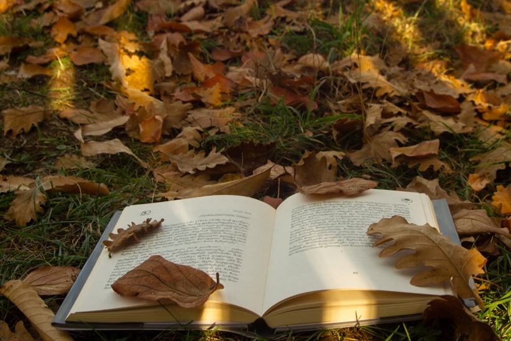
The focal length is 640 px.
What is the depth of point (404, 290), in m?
0.43
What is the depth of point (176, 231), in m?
0.48
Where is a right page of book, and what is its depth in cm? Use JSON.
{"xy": [340, 244], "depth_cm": 45.7}
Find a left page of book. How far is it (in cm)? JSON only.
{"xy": [193, 246], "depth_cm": 46.4}
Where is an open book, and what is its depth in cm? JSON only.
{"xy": [264, 264], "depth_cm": 45.9}
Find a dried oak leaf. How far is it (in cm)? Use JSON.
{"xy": [430, 255], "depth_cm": 44.0}
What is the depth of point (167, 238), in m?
0.47
